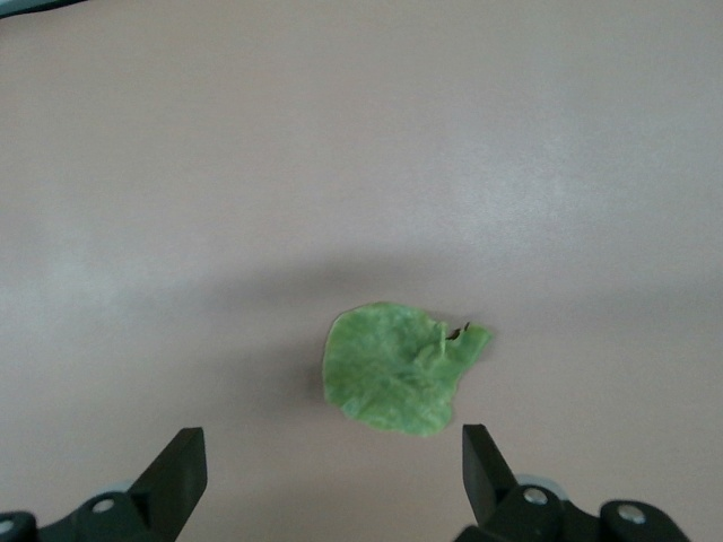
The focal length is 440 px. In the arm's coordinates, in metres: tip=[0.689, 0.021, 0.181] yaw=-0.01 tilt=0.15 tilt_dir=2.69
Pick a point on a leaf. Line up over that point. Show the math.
Leaf: pixel (395, 367)
Spot straight below the gripper: (379, 335)
Offset right in the image ≈ 0.012 m
Offset up in the image ≈ -0.027 m
Image right, in the arm's axes = (cos(yaw), sin(yaw)) = (cos(-0.01), sin(-0.01)) = (1.000, -0.010)
Image up, in the arm's axes = (-sin(yaw), cos(yaw)) = (0.010, 1.000)
Move = offset right × image right + offset up × image up = 0.012 × (1.000, -0.010) + (-0.027) × (0.010, 1.000) = (0.012, -0.027) m
Goal = tip + move = (0.689, 0.021) + (0.012, -0.027) = (0.701, -0.006) m
Length of the move = √(0.012² + (-0.027)²) = 0.030 m
Already lined up (within 0.02 m)? 0.030 ≥ 0.02, so no
